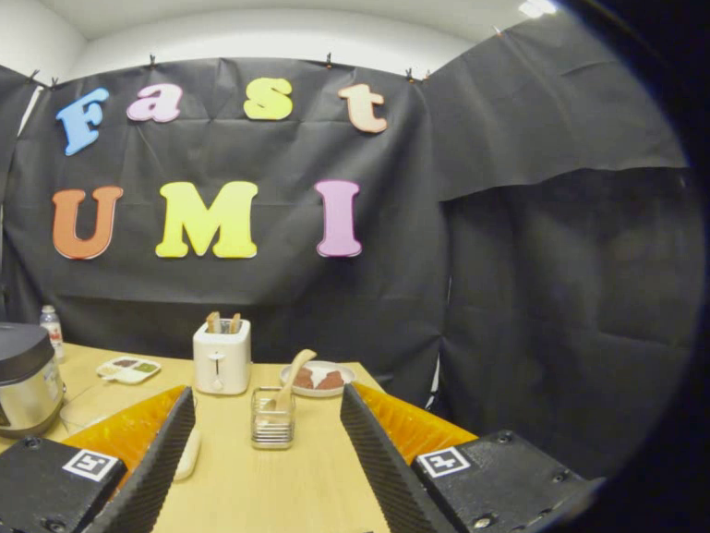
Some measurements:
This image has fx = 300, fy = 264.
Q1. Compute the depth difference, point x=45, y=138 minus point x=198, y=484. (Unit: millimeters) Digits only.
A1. 303

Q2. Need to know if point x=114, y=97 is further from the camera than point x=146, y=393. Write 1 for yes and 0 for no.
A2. 1

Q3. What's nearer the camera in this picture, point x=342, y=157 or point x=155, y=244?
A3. point x=155, y=244

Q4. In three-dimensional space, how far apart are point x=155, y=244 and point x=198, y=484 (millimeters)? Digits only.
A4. 844

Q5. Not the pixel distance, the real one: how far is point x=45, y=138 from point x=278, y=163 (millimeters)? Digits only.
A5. 1013

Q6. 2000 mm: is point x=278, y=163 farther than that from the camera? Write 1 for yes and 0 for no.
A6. 0

